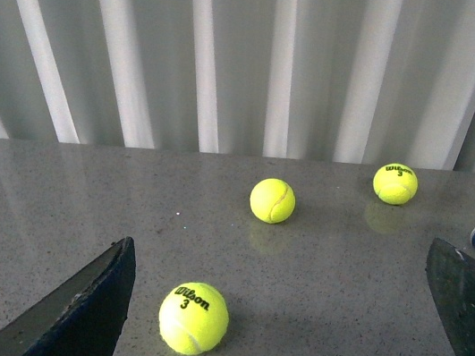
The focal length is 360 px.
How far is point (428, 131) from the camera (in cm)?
68.0
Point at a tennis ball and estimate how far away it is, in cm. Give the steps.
Position in the image: (193, 313)
Endpoints: (194, 283), (194, 354)
Apparent span = 354 - 283 = 71 px
Actual span ≈ 6.5 cm
Distance from the camera = focal length · actual span / apparent span = 360 · 6.5 / 71 = 33.0 cm
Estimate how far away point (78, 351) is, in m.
0.07
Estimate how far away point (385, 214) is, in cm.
57.6
